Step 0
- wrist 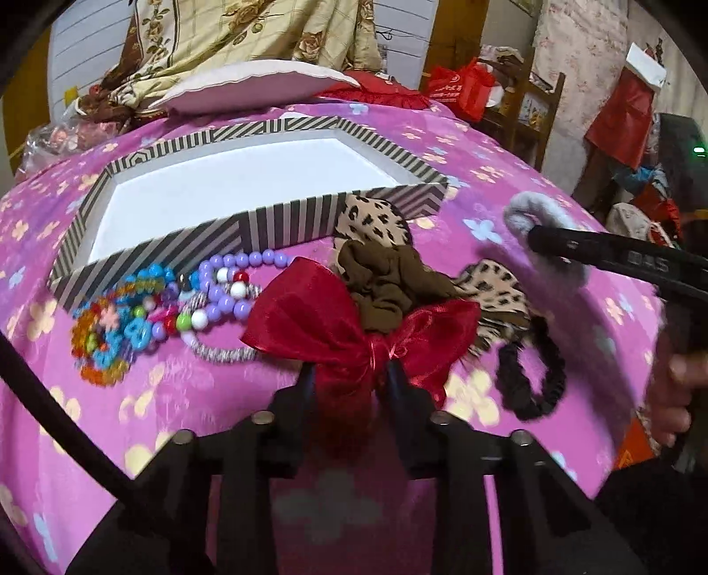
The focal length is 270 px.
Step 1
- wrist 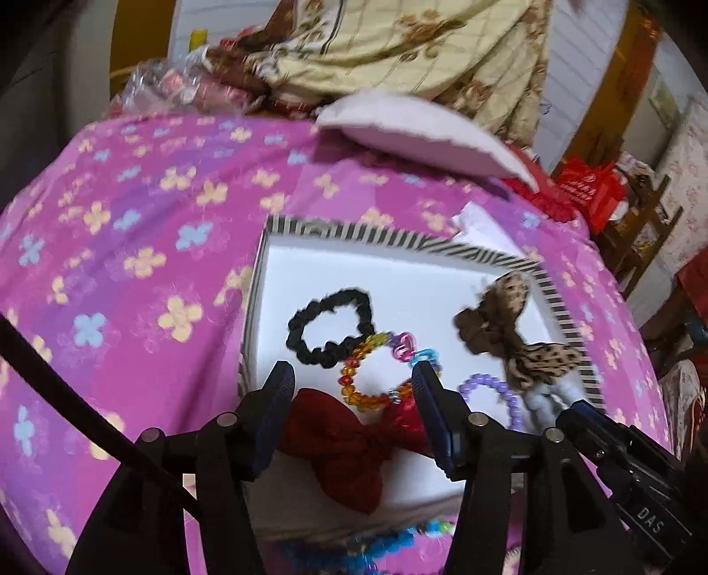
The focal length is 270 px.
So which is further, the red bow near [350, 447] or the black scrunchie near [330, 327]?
The farther one is the black scrunchie.
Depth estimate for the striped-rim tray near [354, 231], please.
The camera is 23.7 centimetres from the striped-rim tray near [354, 231].
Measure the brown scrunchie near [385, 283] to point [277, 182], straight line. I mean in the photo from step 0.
approx 18.5 centimetres
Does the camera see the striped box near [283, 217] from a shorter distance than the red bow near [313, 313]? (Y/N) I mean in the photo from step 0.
N.
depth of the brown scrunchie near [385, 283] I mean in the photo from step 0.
Depth: 12.2 centimetres.
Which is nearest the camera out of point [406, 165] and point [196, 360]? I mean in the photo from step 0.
The nearer one is point [196, 360].
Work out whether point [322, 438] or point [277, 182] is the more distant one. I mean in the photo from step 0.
Point [277, 182] is the farther one.
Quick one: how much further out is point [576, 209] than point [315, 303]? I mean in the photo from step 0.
30.6 centimetres, approximately.
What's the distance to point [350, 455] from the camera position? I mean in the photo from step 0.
Somewhere near 10.6 centimetres.
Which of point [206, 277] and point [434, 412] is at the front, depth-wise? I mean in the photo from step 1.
The closer one is point [434, 412].
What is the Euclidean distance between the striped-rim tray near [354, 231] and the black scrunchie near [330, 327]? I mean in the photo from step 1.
My estimate is 8.9 centimetres.
